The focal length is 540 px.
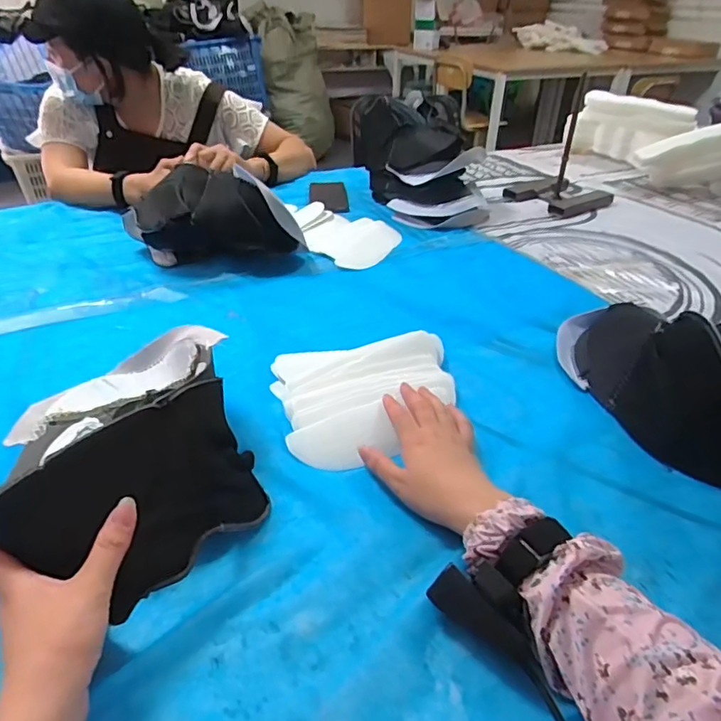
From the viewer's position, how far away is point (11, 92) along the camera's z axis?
7.475ft

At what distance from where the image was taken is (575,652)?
33.0 cm

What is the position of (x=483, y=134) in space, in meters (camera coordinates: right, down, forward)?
(0.588, -1.083, 2.592)

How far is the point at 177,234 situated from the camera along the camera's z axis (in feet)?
2.580

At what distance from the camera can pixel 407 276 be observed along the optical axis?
793 mm

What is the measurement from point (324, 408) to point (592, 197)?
756 mm

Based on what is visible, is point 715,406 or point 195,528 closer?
point 195,528

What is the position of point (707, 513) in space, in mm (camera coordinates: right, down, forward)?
(295, 130, 460)

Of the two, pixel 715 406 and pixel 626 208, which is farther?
pixel 626 208

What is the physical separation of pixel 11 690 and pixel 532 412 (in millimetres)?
474

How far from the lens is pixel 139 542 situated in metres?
0.360

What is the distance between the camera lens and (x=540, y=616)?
345 mm

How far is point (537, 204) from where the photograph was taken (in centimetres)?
102.2

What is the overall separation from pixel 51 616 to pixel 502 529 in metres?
0.287

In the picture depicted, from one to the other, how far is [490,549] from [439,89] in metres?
2.717

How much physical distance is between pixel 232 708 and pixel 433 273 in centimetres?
61.2

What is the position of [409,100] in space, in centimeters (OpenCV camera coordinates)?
(9.4, -49.6, 103.2)

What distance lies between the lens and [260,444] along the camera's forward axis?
0.520m

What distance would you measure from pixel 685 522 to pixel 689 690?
195 millimetres

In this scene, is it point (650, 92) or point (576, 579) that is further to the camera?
point (650, 92)

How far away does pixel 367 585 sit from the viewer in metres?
0.404

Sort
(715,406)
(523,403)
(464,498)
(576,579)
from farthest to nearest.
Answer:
(523,403), (715,406), (464,498), (576,579)

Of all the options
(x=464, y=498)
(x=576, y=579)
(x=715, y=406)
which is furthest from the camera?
(x=715, y=406)
